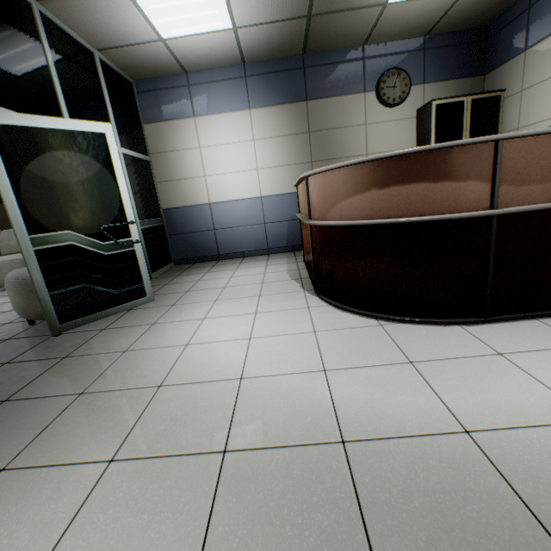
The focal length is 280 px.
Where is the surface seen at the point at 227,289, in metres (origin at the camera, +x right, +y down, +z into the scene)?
(-0.60, 0.18, 3.48)

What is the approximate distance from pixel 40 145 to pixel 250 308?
2.40m

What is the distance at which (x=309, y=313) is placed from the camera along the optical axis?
2.45 meters

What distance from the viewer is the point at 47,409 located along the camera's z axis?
5.23 ft

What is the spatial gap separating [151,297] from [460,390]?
3.13 metres

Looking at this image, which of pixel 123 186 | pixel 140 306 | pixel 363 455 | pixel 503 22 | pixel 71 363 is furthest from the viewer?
pixel 503 22

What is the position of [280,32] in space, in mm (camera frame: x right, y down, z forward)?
(67, -3452, 3910)

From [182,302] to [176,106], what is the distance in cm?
376

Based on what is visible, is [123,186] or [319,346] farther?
[123,186]

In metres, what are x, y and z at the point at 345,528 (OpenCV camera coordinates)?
(0.22, 0.78, 0.85)

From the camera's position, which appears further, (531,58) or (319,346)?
(531,58)

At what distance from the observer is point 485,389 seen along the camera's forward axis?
133cm

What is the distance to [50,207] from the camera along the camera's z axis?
8.43 feet

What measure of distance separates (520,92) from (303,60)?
3306mm

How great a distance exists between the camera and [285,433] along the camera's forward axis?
122cm

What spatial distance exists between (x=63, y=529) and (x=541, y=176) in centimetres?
286

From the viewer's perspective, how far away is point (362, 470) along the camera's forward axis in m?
1.02

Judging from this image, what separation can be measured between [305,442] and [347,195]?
168cm

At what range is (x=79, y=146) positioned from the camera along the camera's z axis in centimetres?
270

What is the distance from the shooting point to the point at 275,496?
97 centimetres

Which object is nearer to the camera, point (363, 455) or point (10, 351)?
point (363, 455)

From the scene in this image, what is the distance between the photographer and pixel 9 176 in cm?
235

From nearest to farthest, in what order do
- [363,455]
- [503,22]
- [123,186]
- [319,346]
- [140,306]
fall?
[363,455] < [319,346] < [123,186] < [140,306] < [503,22]
